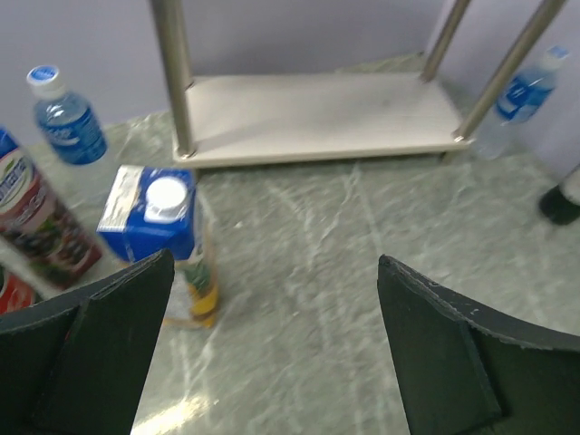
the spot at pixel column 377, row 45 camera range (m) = 0.803
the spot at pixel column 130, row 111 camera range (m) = 0.632
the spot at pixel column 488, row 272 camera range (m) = 0.542
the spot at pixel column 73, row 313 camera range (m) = 0.084
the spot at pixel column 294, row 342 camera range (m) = 0.453
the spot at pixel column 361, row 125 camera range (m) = 0.600
